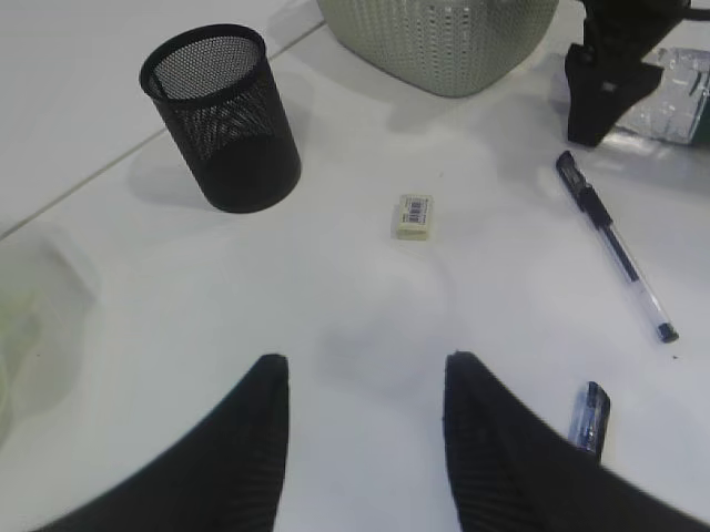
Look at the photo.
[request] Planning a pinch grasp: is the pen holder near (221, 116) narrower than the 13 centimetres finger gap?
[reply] Yes
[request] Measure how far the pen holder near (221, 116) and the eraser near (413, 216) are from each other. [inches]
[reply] It's about 5.5 inches.
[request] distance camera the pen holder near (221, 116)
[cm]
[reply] 34.3 centimetres.
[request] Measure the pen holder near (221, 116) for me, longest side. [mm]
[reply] Probably 131 millimetres.
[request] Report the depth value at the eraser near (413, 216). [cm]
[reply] Depth: 36.9 centimetres.
